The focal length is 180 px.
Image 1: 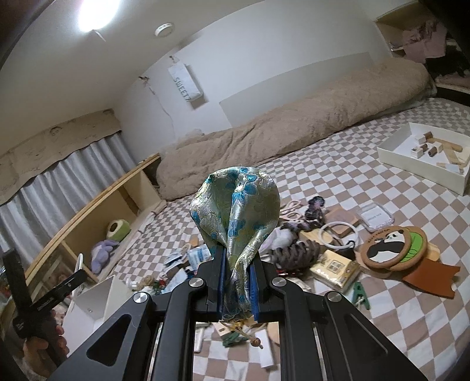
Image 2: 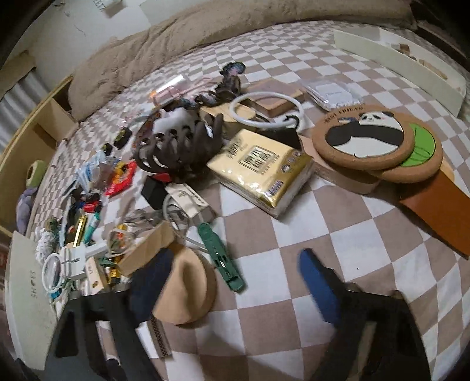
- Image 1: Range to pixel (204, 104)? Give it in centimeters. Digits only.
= 109.5
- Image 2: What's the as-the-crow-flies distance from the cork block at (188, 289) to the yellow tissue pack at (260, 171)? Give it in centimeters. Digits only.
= 10.2
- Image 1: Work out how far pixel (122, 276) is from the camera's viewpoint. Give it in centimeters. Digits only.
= 58.9
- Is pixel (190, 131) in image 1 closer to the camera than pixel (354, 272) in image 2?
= Nope.
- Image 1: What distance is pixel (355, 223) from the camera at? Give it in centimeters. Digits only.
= 32.1
